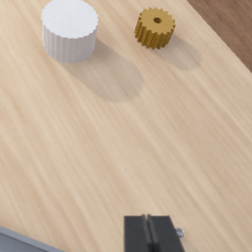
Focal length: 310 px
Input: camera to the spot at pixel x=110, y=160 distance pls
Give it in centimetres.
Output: 19.4 centimetres
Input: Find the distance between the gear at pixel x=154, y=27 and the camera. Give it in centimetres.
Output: 23.4 centimetres
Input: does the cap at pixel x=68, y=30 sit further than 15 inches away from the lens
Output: no
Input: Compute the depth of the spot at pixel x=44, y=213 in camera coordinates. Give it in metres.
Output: 0.171 metres
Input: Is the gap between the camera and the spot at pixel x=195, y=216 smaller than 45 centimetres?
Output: yes
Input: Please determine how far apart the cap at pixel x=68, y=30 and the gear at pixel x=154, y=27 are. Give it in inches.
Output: 2.6 inches
